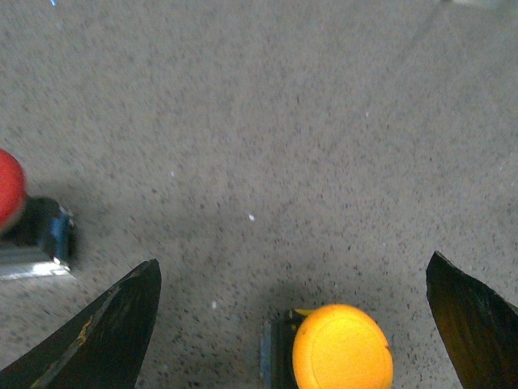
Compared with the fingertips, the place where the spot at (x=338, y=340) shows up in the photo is lower.
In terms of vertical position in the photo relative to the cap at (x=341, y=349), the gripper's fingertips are further up.
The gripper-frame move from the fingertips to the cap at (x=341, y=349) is 0.017 m to the right, 0.020 m down and 0.015 m back.
